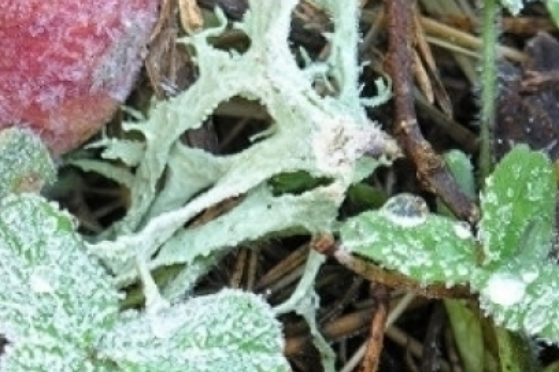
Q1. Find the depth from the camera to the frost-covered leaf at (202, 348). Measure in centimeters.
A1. Its depth is about 21.3cm.

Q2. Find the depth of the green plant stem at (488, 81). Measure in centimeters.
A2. Its depth is about 24.5cm.

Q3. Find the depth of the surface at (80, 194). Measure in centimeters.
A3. Its depth is about 25.8cm.

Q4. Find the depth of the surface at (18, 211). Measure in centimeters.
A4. Its depth is about 22.3cm.

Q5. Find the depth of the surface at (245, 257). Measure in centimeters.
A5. Its depth is about 24.4cm.

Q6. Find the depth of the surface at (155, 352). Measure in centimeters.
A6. Its depth is about 21.3cm.

